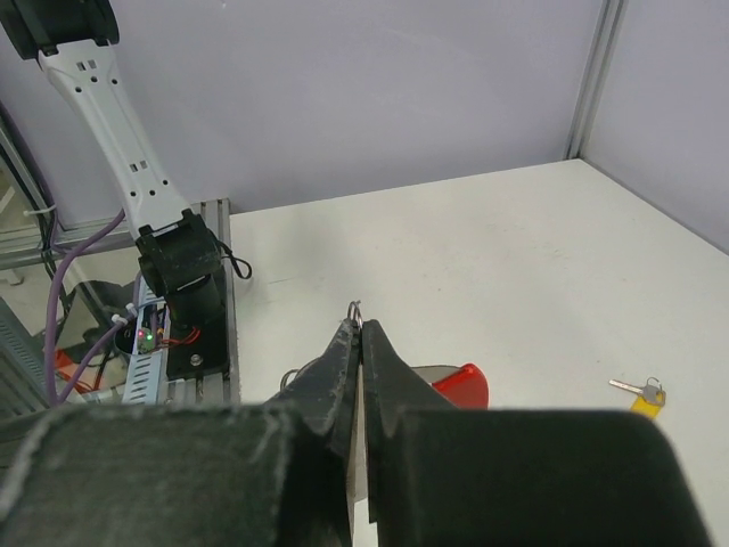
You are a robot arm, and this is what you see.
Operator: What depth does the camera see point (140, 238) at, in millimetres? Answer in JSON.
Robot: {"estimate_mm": 459}
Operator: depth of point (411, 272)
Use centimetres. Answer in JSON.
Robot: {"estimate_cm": 63.2}
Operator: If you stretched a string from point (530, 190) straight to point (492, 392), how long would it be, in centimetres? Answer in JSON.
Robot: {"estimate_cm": 46.3}
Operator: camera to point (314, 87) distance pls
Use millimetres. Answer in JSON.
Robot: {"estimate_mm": 739}
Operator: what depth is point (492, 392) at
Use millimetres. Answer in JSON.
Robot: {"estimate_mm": 474}
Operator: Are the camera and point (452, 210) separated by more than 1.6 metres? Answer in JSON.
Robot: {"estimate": false}
